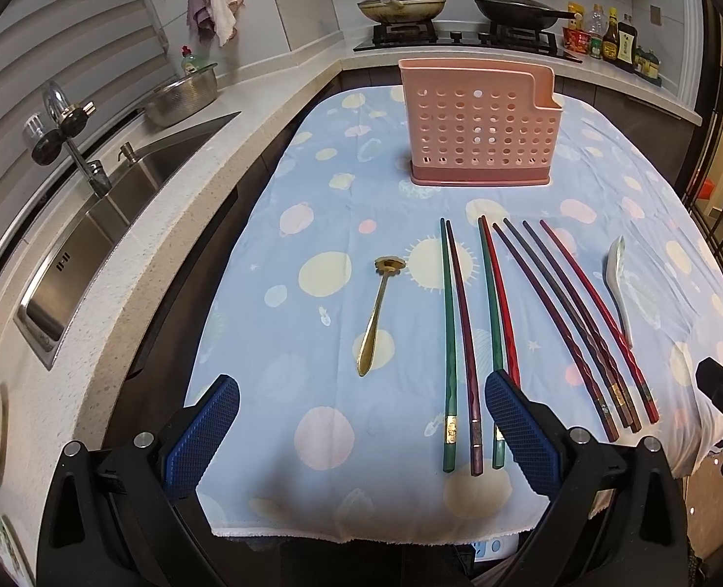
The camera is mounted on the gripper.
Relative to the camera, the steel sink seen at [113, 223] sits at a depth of 55 centimeters.
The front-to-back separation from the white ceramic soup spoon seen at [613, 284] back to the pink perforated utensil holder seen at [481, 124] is 5 centimeters.
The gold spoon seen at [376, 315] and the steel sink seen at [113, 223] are 72 centimeters apart.
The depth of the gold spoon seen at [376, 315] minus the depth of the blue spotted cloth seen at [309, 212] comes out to -9 centimeters.
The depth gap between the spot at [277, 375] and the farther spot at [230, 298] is 6 centimeters.
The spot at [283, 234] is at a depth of 33 centimeters.
